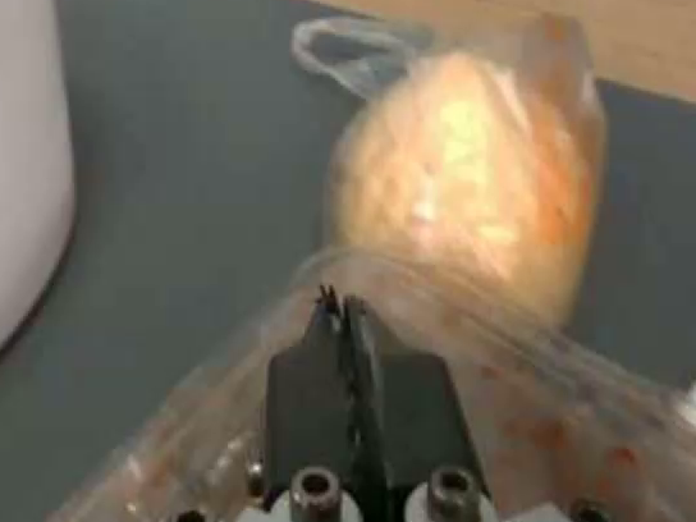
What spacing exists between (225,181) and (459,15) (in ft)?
0.554

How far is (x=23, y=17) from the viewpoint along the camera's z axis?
0.176 metres

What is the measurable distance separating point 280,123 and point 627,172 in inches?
5.53

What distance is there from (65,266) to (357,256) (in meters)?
0.115

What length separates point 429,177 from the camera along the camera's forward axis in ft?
0.561

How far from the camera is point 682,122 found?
26.7cm

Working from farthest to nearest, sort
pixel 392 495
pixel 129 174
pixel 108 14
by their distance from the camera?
1. pixel 108 14
2. pixel 129 174
3. pixel 392 495

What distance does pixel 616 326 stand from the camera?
7.61 inches

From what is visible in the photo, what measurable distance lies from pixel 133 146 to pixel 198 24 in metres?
0.106

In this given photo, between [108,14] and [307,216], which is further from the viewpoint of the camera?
[108,14]

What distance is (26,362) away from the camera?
0.190 m

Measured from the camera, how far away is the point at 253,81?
1.016ft

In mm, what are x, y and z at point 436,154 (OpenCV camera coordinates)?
(23, -21, 172)

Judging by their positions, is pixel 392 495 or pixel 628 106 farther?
pixel 628 106

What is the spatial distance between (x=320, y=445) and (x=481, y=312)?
79 mm

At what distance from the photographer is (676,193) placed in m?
0.236

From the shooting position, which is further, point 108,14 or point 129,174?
point 108,14

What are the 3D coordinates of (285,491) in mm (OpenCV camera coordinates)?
(-10, 27, 95)

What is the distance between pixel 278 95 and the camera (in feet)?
0.979

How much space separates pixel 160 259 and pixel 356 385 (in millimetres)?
127

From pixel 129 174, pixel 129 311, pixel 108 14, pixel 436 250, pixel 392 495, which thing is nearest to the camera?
pixel 392 495

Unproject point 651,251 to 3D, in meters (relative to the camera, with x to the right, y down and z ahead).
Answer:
(0.100, -0.002, 0.216)

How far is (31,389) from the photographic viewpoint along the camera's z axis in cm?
18.3
